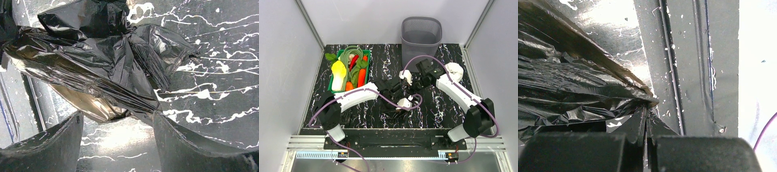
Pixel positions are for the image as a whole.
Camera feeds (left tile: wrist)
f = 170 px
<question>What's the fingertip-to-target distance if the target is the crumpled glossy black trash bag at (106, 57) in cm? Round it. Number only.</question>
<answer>7</answer>
